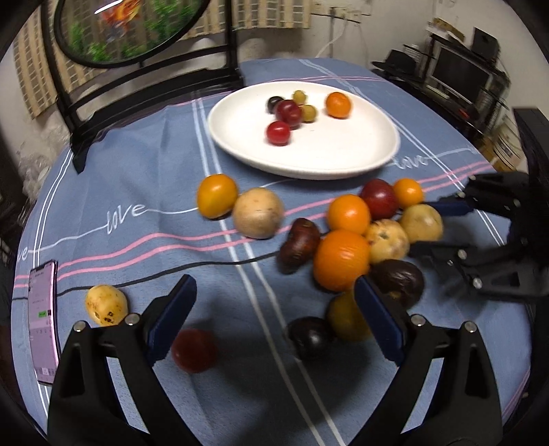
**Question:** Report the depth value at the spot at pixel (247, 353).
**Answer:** 125 mm

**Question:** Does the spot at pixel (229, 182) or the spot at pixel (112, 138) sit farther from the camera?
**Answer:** the spot at pixel (112, 138)

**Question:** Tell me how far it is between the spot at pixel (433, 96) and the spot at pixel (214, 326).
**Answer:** 1222 mm

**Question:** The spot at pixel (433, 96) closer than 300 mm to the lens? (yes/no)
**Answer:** no

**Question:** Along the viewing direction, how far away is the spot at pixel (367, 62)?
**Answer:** 971 mm

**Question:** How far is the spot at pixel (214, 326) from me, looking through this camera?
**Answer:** 137 mm

